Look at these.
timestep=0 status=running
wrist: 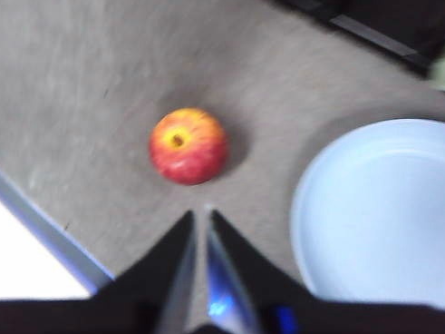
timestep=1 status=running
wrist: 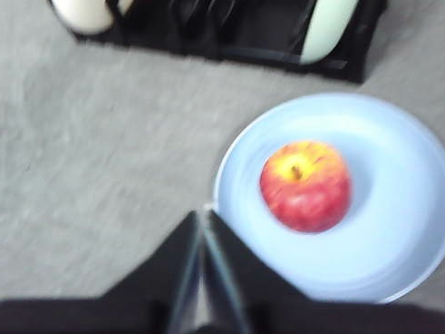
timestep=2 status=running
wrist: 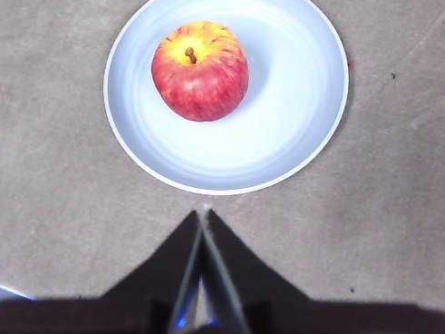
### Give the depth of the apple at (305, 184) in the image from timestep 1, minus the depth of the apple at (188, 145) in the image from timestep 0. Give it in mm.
-55

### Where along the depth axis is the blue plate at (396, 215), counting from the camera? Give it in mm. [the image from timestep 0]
364

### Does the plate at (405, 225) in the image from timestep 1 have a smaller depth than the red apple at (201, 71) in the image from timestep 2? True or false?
False.

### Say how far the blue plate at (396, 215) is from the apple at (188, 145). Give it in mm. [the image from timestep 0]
195

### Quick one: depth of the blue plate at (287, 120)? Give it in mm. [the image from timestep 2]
341

